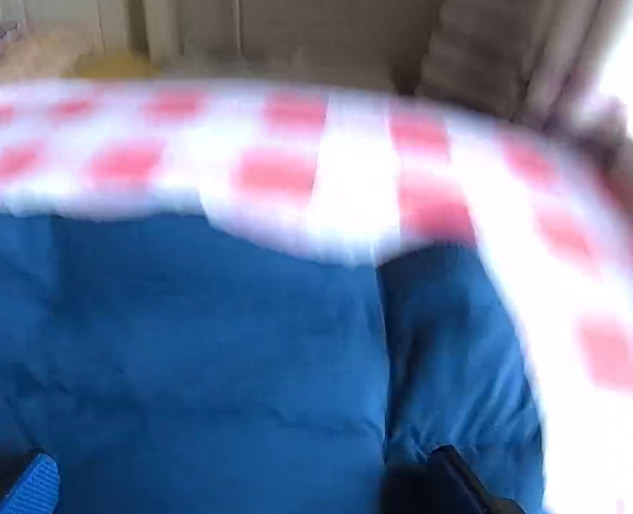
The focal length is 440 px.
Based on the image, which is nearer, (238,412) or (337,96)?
(238,412)

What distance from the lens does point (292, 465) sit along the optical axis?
0.358 ft

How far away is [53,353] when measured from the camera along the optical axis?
0.400 ft

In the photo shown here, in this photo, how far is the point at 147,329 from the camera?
131 mm

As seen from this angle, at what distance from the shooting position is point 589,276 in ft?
0.907

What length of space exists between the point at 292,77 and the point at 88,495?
89.7cm

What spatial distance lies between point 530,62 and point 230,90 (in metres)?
0.461

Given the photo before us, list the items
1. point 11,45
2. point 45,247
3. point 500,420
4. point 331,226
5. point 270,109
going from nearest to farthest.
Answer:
point 500,420
point 45,247
point 331,226
point 270,109
point 11,45

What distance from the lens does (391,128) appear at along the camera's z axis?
0.389 metres

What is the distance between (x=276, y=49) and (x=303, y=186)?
2.804ft

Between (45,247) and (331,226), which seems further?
(331,226)

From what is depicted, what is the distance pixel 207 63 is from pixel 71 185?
755 millimetres

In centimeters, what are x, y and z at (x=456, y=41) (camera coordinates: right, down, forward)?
(27.4, -41.0, 72.7)

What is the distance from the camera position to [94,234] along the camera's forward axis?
6.21 inches

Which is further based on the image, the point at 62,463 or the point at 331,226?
the point at 331,226

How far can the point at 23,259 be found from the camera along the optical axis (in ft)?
0.483

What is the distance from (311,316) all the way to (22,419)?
0.326 feet

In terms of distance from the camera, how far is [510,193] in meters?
0.337

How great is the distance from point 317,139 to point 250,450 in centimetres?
28.8

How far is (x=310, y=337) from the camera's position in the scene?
13.8cm

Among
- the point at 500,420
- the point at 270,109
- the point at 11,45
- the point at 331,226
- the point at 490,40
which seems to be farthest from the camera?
the point at 11,45

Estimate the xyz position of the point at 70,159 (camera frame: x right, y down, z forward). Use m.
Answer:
(-0.197, -0.089, 0.316)

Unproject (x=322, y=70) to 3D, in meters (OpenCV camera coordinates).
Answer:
(0.025, -0.418, 0.918)
